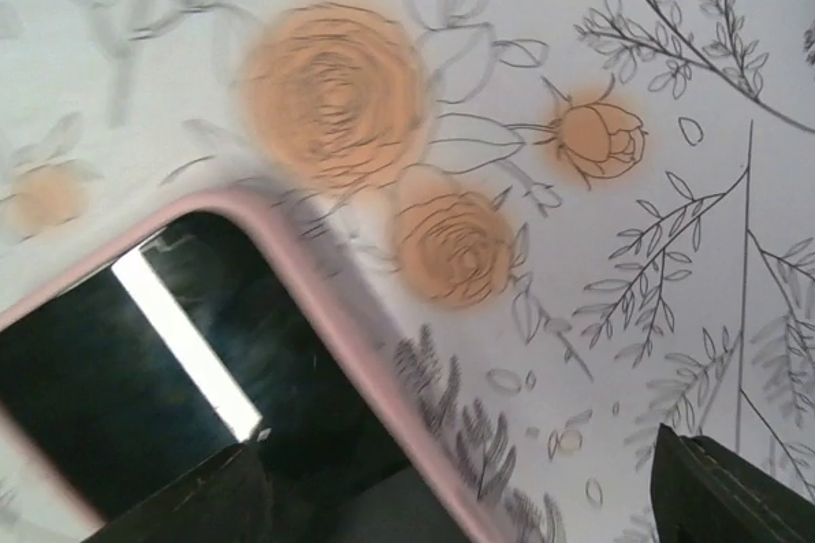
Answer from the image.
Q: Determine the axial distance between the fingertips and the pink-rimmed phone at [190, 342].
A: About 3.9 cm, forward only.
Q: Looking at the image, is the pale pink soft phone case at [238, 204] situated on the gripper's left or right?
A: Left.
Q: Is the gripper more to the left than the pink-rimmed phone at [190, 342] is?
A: no
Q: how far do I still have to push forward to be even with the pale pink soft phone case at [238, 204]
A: Roughly 4.6 cm.
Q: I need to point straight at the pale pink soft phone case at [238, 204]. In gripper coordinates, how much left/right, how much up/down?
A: You'd move 5.1 cm to the left and 2.9 cm up.
